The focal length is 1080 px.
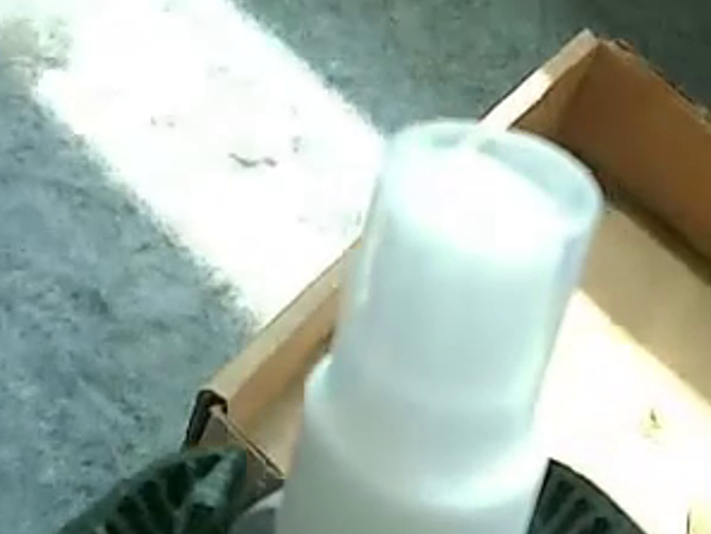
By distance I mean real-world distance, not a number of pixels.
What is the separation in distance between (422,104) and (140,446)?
132 millimetres

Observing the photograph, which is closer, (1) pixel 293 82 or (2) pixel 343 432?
(2) pixel 343 432

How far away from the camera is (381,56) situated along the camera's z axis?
0.33 m

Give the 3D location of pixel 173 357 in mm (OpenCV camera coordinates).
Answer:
(-44, 22, 267)

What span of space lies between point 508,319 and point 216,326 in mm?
184

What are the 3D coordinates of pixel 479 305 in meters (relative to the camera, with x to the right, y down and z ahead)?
(0.011, 0.003, 0.094)

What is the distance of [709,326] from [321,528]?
8.59 inches

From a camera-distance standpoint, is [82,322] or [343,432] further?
[82,322]

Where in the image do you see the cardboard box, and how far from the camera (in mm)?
(705,187), 298 mm

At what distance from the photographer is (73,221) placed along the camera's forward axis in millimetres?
278

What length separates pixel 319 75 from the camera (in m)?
0.32

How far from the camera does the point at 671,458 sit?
282 mm

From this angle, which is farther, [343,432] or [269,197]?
[269,197]

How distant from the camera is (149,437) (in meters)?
0.26

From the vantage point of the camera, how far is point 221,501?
11.4cm

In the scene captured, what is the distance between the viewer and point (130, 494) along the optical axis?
109 millimetres

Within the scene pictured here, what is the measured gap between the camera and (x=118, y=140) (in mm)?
292

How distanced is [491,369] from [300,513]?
0.094 ft
